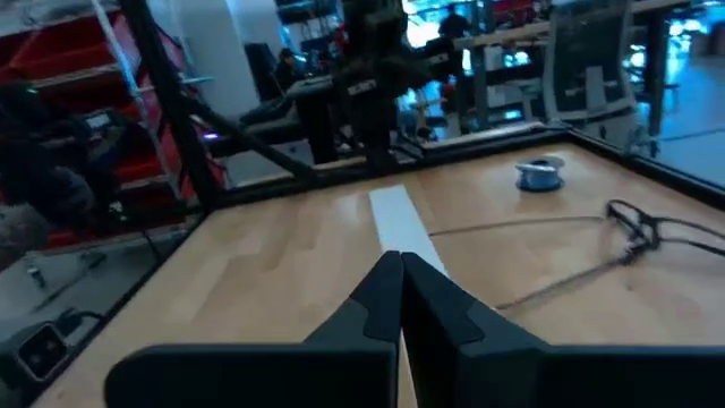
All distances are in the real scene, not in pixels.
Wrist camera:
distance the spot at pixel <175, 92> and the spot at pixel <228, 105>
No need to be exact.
2.9 meters
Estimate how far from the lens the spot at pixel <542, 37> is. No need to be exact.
2.3 meters
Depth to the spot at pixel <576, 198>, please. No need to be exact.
0.5 meters
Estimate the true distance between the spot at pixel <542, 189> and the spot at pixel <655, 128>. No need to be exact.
3.1 meters
